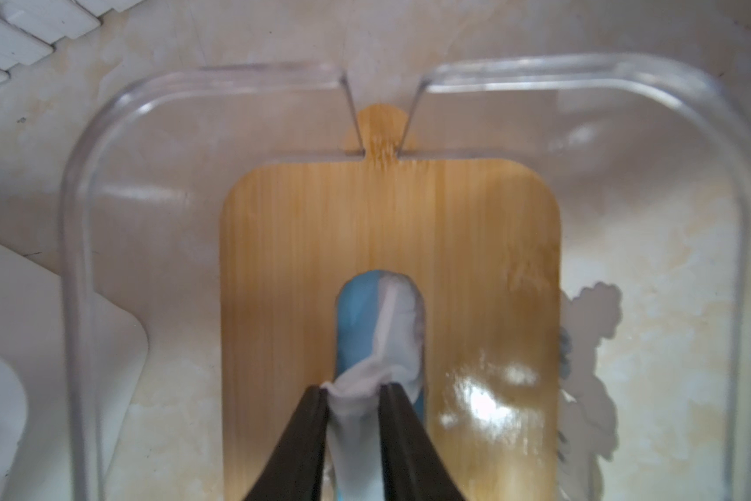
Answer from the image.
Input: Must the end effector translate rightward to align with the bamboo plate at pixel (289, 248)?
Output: No
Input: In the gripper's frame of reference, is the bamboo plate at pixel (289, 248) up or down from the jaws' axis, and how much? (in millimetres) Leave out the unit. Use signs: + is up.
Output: 40
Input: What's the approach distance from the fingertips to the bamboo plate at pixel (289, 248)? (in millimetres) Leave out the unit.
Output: 24
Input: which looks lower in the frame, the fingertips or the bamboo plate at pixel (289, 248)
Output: The fingertips
